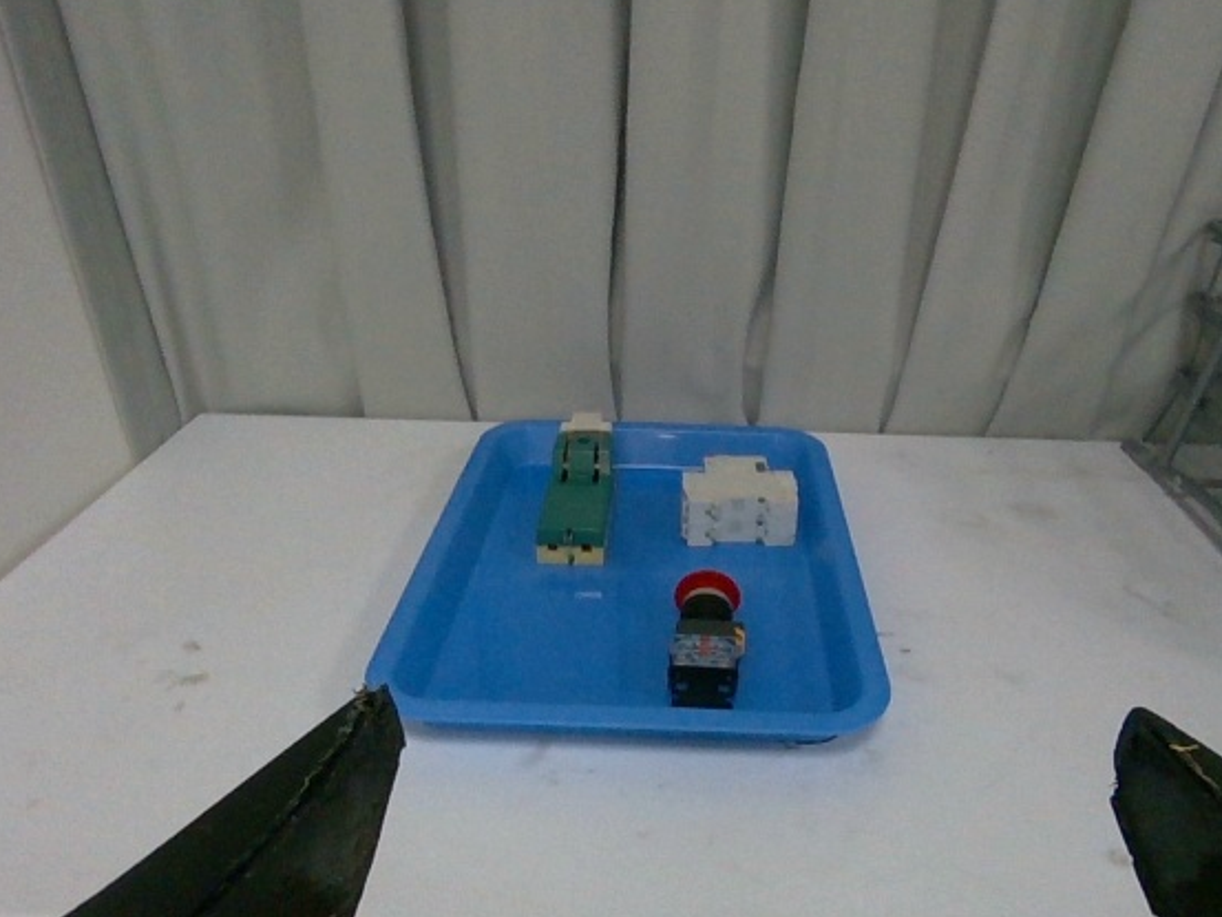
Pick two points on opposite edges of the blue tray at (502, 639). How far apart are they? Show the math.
Actual size ≈ 26.2 cm
Edge pixels: (414, 570), (862, 588)
Apparent size = √((862 − 414)² + (588 − 570)²) = 448 px
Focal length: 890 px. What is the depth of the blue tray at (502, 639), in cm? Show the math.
Depth = focal length × actual size / apparent size = 890 × 26.2 / 448 = 52.0 cm
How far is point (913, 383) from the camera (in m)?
0.72
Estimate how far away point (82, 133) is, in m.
0.62
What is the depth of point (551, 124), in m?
0.61
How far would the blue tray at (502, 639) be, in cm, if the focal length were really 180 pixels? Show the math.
Depth = focal length × actual size / apparent size = 180 × 26.2 / 448 = 10.5 cm
